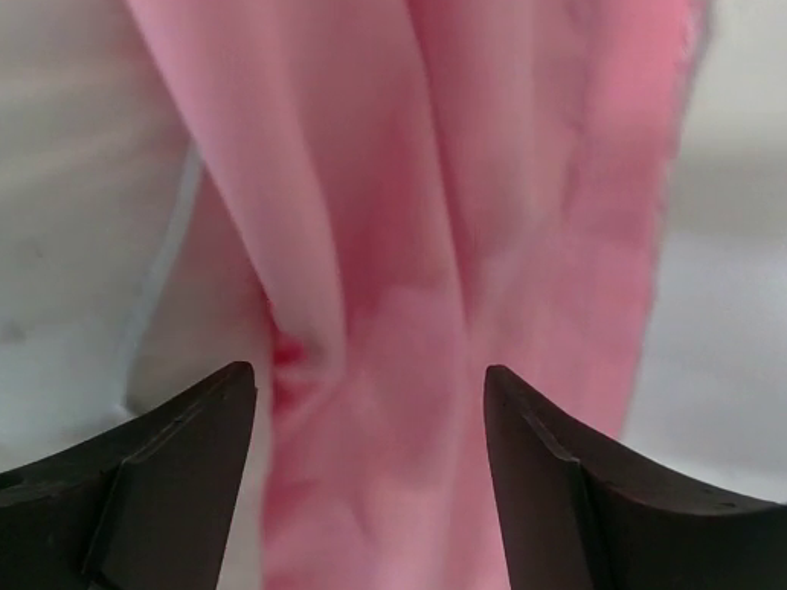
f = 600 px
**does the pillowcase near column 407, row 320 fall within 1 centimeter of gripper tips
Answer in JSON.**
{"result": false}

